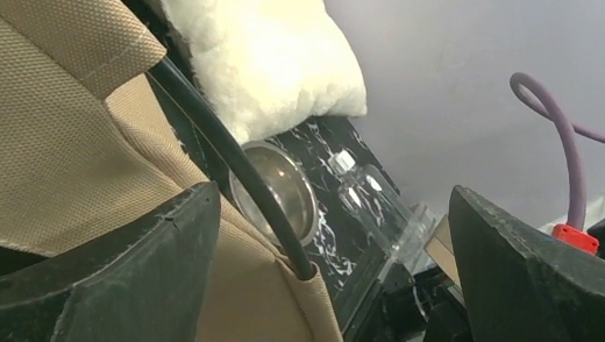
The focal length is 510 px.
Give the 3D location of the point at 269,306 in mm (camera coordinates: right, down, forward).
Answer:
(-11, 49, 188)

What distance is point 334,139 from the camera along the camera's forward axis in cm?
81.9

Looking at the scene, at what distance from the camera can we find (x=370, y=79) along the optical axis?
2.856ft

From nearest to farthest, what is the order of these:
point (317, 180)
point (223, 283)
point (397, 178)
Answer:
point (223, 283)
point (317, 180)
point (397, 178)

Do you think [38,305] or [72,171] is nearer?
[38,305]

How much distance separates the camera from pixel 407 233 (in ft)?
2.71

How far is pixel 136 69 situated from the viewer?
11.8 centimetres

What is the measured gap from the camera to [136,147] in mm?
137

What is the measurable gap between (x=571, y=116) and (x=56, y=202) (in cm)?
78.3

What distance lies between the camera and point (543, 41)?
2.379 ft

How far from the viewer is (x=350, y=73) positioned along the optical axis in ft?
2.50

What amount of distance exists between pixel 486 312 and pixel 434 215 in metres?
0.83

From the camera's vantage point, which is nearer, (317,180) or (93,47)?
(93,47)

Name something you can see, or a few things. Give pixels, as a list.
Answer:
- small red cap (575, 237)

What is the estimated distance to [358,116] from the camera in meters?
0.91

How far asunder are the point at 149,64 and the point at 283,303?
10.3 centimetres

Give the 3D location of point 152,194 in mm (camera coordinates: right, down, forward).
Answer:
(-43, 7, 149)

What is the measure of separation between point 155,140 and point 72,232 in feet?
0.11
